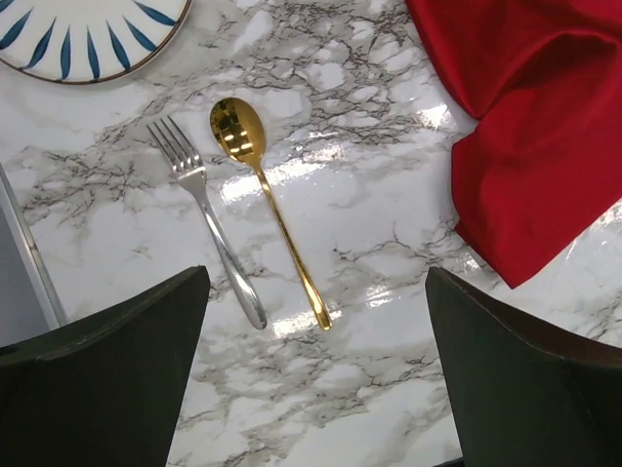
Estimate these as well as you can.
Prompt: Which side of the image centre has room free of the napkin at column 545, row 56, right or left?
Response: left

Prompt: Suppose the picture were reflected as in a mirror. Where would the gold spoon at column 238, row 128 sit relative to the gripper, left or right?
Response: right

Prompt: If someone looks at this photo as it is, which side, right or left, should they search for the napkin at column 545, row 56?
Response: right

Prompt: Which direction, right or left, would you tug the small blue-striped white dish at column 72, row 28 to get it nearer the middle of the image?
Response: right

